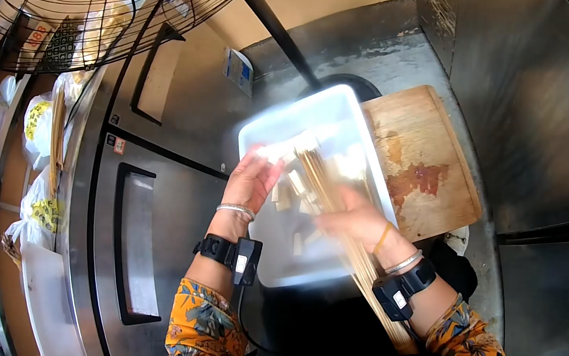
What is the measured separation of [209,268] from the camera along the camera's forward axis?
32.2cm

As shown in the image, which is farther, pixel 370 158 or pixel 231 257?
pixel 370 158

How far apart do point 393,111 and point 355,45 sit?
2.265ft

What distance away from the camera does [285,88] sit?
115.0 centimetres

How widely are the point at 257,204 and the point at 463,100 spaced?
706 mm

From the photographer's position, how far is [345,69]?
1.04 meters

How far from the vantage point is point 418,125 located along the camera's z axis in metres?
0.47

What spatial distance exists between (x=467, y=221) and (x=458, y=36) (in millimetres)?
518

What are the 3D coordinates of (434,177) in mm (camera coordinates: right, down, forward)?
(304, 0, 431)

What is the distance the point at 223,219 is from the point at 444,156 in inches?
17.38

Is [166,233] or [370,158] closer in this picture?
[370,158]

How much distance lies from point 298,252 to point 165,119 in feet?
1.48

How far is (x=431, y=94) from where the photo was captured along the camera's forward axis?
1.537 ft

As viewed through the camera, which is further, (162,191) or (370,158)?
(162,191)

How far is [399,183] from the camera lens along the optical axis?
1.516 ft

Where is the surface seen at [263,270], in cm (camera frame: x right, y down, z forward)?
(-4.6, 18.0, 45.2)

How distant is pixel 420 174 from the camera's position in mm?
445

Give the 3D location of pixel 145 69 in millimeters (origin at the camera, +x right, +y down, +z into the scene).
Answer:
(-350, -256, 481)

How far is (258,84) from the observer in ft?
3.99

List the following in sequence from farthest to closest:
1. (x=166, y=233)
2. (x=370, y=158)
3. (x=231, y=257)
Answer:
(x=166, y=233)
(x=370, y=158)
(x=231, y=257)

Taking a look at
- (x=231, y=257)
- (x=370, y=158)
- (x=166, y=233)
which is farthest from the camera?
(x=166, y=233)

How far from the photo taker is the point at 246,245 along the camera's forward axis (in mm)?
331

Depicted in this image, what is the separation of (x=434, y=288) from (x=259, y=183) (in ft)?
1.08
